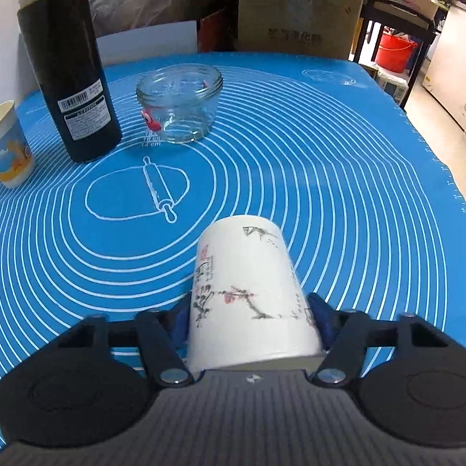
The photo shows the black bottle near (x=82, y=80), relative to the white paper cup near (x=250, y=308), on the left.
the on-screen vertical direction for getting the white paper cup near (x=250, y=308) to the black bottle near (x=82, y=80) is up
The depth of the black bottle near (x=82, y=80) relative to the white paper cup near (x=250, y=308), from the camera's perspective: farther.
